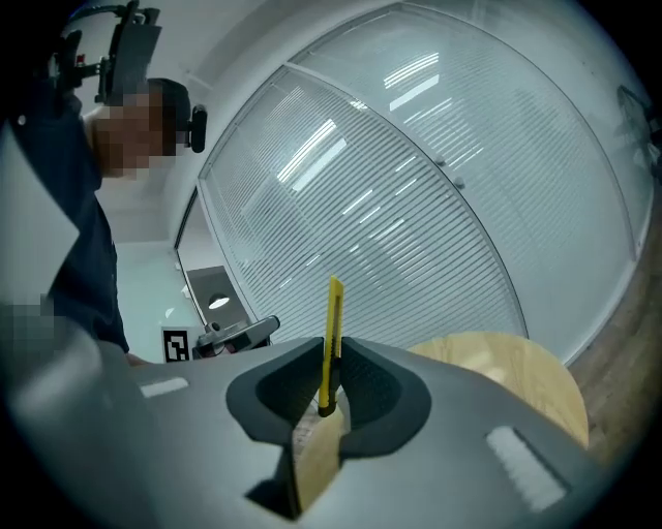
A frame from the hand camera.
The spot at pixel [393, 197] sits 52 centimeters from the camera.
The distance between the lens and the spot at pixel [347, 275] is 63 centimeters.
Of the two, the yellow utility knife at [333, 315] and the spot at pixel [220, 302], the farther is the spot at pixel [220, 302].
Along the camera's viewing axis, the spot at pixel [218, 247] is 91 centimeters out.
